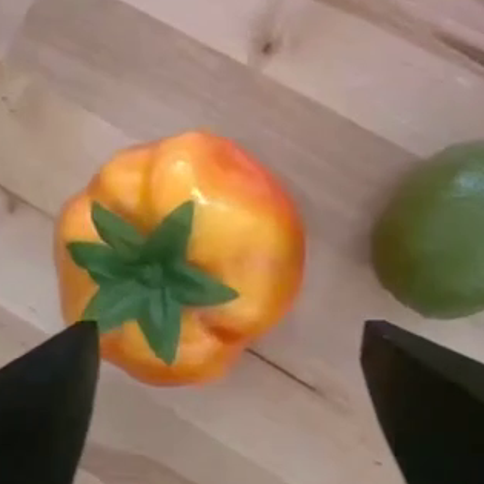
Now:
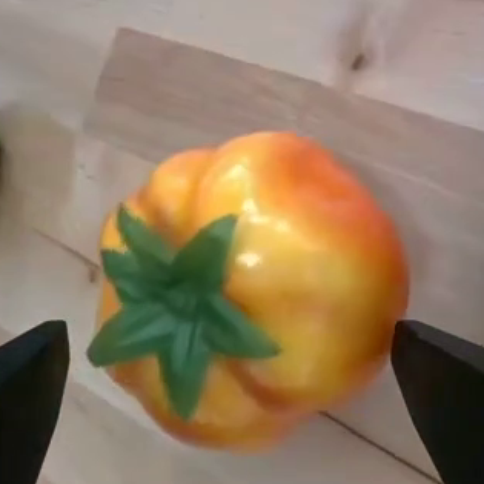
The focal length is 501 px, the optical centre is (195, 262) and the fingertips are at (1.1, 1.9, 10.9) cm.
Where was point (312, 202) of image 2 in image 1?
[238, 185]
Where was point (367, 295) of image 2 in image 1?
[283, 250]
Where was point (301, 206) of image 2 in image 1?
[232, 189]
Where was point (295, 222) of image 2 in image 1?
[230, 201]
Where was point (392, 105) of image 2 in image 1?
[291, 88]
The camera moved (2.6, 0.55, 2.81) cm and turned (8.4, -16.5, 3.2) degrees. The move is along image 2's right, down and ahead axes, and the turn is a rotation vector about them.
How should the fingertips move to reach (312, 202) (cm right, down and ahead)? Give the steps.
In image 1: (238, 185)
Lens distortion: small
Corrected for the turn = (238, 185) rotated by (-8.4, 16.5, -3.2) degrees = (387, 250)
Shift in x = 387 - 312 = 75 px
Pixels from centre = 387 - 195 = 192 px
Depth = (focal length · move right - pixels from centre · move ahead) / shift = (501 · 2.6 - 192 · 2.81) / 75 = (1302.6 - 539.52) / 75 = 763.08 / 75 = 10.2 cm
Right of the camera = (x - centre x) · depth / focal length = (312 - 195) · 10.2 / 501 = 2.4 cm
Down from the camera = (y - centre y) · depth / focal length = (202 - 262) · 10.2 / 501 = -1.2 cm
Offset = (right, down, depth) - fingertips = (2.4, -1.2, 10.2) - (1.1, 1.9, 10.9) = (1.3, -3.1, -0.7) cm
Would the fingertips close on that exact spot? no
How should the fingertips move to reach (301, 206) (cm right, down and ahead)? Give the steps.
In image 1: (232, 189)
Lens distortion: small
Corrected for the turn = (232, 189) rotated by (-8.4, 16.5, -3.2) degrees = (381, 255)
Shift in x = 381 - 301 = 80 px
Pixels from centre = 381 - 195 = 186 px
Depth = (focal length · move right - pixels from centre · move ahead) / shift = (501 · 2.6 - 186 · 2.81) / 80 = (1302.6 - 522.66) / 80 = 779.94 / 80 = 9.7 cm
Right of the camera = (x - centre x) · depth / focal length = (301 - 195) · 9.7 / 501 = 2.1 cm
Down from the camera = (y - centre y) · depth / focal length = (206 - 262) · 9.7 / 501 = -1.1 cm
Offset = (right, down, depth) - fingertips = (2.1, -1.1, 9.7) - (1.1, 1.9, 10.9) = (1.0, -3.0, -1.2) cm
Would the fingertips close on that exact spot? no
